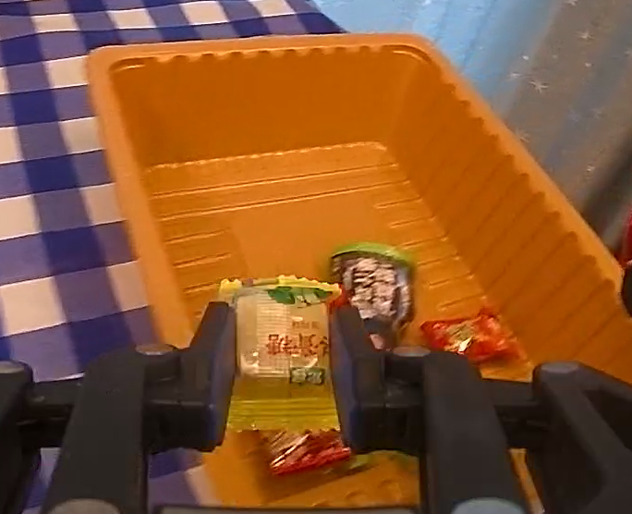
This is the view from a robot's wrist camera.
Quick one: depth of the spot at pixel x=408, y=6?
93.7 centimetres
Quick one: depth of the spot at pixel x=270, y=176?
39.6 centimetres
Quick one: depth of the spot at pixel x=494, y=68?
117.3 centimetres
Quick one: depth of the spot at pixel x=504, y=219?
36.3 centimetres
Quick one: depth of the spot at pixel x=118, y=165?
28.4 centimetres
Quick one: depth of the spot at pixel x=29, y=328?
29.4 centimetres
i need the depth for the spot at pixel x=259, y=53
36.6 centimetres
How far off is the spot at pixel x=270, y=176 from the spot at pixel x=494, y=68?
89.7 centimetres
